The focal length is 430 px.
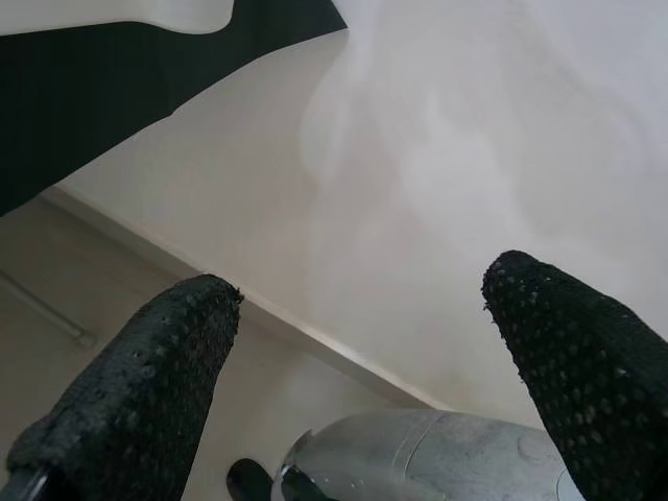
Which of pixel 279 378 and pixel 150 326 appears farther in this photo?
pixel 279 378

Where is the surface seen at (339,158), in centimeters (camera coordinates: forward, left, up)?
(53.7, -0.2, 11.6)

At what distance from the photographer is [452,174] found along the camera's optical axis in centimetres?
48.6

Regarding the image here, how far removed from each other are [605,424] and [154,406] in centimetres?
6.8

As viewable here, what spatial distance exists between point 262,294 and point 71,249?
423mm

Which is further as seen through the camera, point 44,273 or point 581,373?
point 44,273

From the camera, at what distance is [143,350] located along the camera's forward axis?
6.6 centimetres

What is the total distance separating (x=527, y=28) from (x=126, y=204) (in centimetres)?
72.0

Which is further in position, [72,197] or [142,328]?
[72,197]

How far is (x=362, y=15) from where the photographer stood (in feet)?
1.381

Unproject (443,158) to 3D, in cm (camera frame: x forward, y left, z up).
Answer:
(48.0, -11.8, 10.3)

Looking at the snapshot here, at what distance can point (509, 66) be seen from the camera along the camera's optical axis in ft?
1.300

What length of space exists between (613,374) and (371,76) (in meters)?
0.442

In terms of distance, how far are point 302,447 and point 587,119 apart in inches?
15.63

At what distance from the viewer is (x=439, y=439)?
23.9 centimetres

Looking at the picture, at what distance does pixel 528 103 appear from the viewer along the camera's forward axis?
0.408 metres

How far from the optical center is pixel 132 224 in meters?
0.839

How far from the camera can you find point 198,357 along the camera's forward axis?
8.0 cm

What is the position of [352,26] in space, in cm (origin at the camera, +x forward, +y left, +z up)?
(43.2, -1.4, 22.7)

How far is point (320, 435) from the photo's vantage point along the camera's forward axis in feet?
1.175

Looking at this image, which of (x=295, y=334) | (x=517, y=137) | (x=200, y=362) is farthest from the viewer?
(x=295, y=334)

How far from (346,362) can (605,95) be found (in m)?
0.616

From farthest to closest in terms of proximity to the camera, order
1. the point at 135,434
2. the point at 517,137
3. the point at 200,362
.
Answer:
the point at 517,137
the point at 200,362
the point at 135,434
